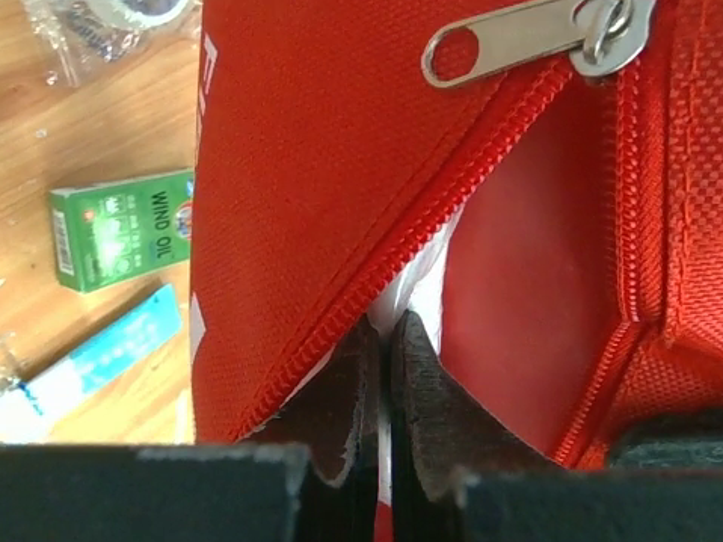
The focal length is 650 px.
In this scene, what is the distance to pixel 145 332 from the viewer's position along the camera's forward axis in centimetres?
26.5

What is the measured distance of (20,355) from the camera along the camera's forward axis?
234 millimetres

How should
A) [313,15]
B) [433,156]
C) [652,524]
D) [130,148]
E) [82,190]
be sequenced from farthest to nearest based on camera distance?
[130,148]
[82,190]
[313,15]
[433,156]
[652,524]

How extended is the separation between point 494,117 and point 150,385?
233 mm

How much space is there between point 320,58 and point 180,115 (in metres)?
0.165

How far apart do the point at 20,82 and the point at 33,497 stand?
0.214m

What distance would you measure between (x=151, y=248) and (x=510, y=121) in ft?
0.623

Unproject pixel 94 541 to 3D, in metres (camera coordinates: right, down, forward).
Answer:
(-0.013, 0.013, 0.032)

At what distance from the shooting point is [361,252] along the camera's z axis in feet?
0.322

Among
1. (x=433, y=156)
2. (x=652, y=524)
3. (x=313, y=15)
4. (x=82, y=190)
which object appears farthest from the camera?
(x=82, y=190)

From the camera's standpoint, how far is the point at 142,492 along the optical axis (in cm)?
3.3

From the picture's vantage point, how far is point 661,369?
112mm

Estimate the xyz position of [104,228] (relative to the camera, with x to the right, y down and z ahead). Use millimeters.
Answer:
(-88, -15, 229)

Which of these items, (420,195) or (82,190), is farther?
(82,190)

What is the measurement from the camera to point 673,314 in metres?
0.100

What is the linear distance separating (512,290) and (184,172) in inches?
6.27

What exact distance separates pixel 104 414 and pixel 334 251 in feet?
0.651

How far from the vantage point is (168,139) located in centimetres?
25.7

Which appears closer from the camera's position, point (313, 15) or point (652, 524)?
point (652, 524)

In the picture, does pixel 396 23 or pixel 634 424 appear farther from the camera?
pixel 634 424

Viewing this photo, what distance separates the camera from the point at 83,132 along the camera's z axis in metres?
0.232

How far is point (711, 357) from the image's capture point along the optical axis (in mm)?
106

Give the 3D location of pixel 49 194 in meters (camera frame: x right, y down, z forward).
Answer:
(-0.106, -0.026, 0.226)
